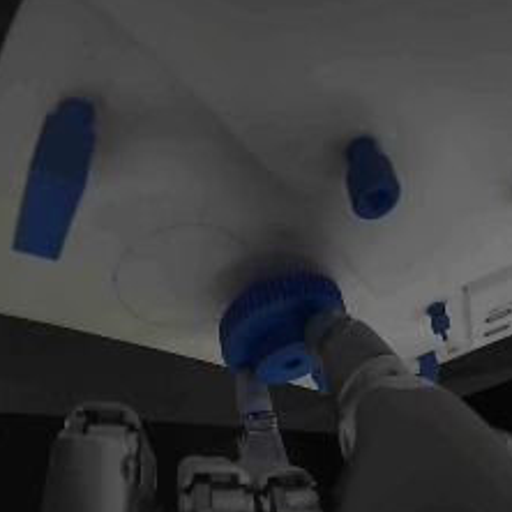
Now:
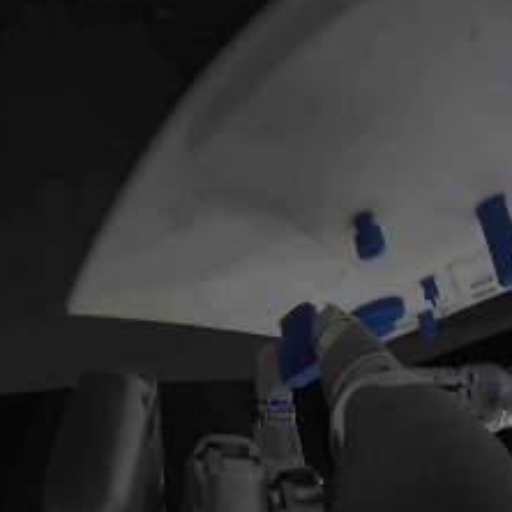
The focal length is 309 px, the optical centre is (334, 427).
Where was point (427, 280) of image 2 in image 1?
[436, 307]
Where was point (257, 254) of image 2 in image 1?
[199, 226]
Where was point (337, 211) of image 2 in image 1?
[320, 128]
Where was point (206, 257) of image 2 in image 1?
[121, 221]
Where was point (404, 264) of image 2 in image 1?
[414, 267]
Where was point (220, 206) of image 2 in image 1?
[130, 118]
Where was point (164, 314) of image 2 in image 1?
[81, 318]
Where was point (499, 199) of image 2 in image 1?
out of view
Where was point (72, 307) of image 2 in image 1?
out of view
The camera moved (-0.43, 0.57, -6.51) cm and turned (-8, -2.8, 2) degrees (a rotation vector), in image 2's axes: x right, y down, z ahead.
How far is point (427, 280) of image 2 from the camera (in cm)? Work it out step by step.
In image 1: (436, 307)
Lens distortion: too large to triangulate
Estimated depth: about 25.5 cm
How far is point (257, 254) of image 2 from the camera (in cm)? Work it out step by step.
In image 1: (199, 226)
Lens distortion: too large to triangulate
Estimated depth: about 15.4 cm
